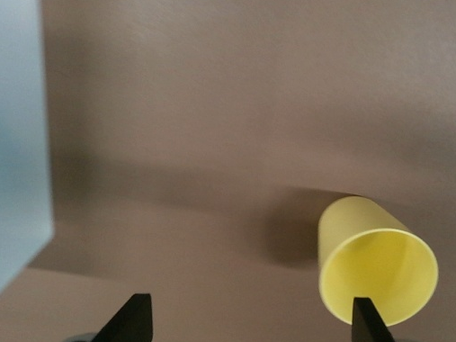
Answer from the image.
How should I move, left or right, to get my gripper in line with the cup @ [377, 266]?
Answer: From what I can see, right.
